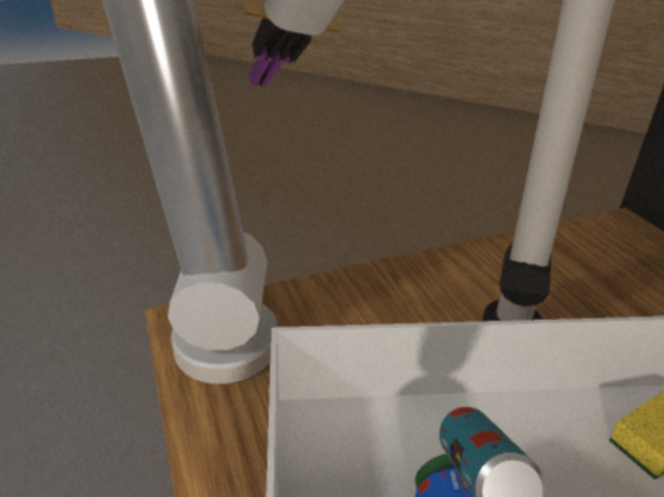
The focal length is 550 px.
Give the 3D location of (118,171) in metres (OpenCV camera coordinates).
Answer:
(-1.029, -0.375, 2.673)

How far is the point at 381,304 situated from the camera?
86.4 cm

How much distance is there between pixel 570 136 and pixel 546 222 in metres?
0.113

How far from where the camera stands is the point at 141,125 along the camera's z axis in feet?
1.856

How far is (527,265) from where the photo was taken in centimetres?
71.2

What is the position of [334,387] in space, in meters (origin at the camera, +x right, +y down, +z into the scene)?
(0.003, 0.173, 0.695)

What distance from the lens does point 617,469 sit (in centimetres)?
63.3

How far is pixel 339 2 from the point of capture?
602mm

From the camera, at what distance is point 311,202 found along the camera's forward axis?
2480 millimetres

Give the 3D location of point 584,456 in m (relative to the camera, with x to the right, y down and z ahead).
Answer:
(0.292, 0.240, 0.647)

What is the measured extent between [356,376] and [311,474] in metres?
0.126

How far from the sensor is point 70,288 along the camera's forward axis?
193.9 cm

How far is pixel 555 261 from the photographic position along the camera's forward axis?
97.2cm

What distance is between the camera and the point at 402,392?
710 mm
